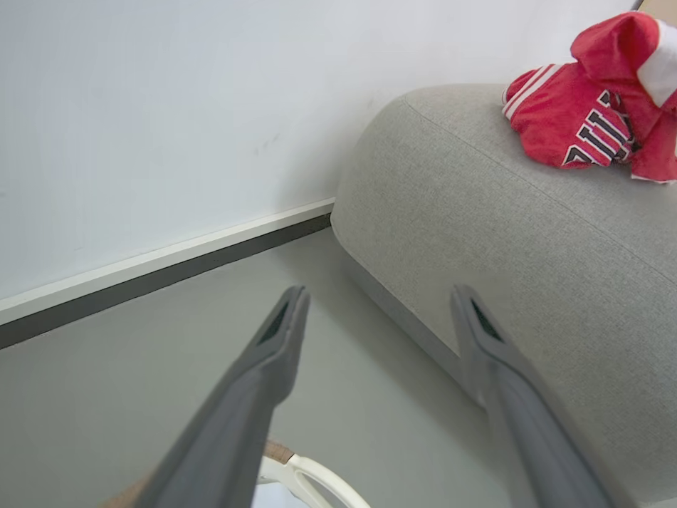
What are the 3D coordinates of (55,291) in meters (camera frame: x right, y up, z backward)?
(-0.325, -0.043, -0.418)

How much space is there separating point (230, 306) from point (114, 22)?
36.0cm

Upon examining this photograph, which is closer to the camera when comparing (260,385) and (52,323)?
(260,385)

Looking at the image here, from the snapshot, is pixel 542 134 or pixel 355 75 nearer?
pixel 542 134

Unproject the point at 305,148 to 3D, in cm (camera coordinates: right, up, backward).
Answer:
(-5.2, 16.6, -56.0)

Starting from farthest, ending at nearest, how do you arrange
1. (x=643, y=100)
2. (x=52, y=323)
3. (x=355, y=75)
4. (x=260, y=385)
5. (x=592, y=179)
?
(x=355, y=75) → (x=52, y=323) → (x=592, y=179) → (x=643, y=100) → (x=260, y=385)

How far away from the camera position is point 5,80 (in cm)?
28.7

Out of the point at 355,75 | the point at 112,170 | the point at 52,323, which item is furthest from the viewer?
the point at 355,75

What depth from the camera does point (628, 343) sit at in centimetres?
28.5

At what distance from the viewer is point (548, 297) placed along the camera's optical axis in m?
0.325

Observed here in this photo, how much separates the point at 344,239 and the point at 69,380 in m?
0.377

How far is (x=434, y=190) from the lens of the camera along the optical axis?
390mm

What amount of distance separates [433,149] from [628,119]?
0.620ft

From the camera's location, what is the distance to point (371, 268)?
49.8 centimetres

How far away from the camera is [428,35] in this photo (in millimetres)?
579

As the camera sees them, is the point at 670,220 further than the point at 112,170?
No

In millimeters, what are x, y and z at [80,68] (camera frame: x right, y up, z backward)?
(-223, 160, -316)

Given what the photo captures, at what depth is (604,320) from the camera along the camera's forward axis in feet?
0.972

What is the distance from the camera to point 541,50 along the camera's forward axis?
87.3cm

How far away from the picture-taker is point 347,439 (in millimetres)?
427

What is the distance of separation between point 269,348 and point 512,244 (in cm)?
32.6

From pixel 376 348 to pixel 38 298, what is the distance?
43.1 centimetres

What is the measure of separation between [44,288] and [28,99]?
8.47 inches
